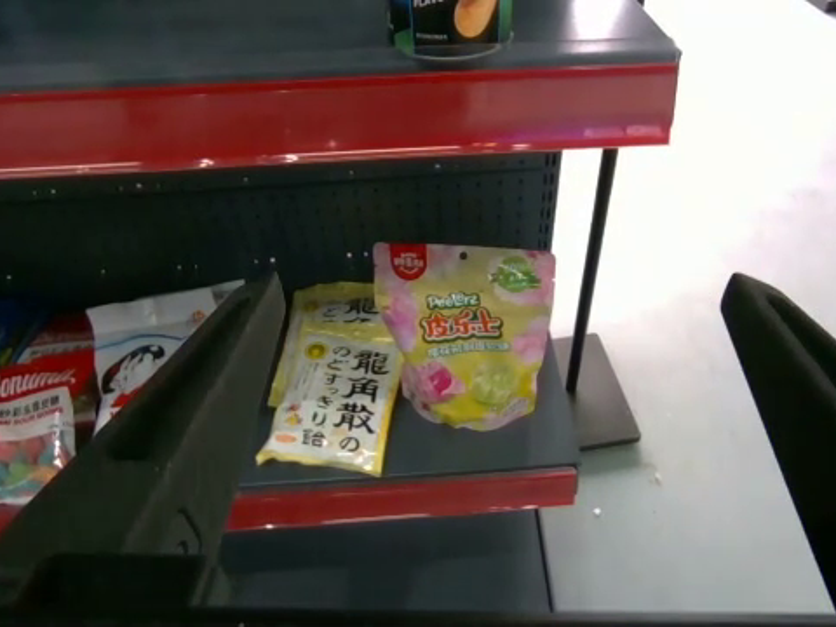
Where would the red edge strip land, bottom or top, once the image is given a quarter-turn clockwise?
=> top
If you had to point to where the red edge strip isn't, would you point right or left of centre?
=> right
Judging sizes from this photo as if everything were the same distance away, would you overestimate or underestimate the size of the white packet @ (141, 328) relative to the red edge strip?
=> underestimate
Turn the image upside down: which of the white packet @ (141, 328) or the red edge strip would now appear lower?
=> the red edge strip
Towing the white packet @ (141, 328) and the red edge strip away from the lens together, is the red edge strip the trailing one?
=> yes
